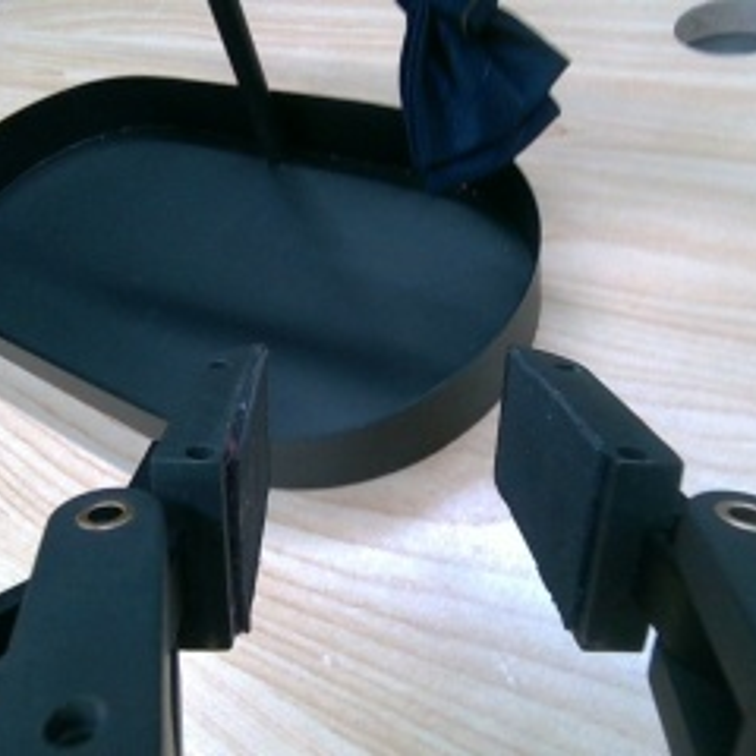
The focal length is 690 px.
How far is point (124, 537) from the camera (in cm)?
6.6
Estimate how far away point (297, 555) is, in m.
0.20
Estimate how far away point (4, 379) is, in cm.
27.6
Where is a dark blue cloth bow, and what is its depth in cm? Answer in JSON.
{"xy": [480, 70], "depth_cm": 18.9}
